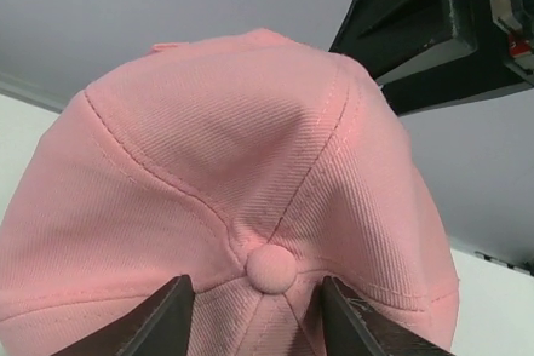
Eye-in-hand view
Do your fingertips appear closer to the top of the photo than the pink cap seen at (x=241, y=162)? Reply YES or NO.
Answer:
NO
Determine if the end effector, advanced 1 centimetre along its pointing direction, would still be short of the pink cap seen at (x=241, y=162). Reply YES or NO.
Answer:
YES
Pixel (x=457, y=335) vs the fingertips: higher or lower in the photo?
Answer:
lower
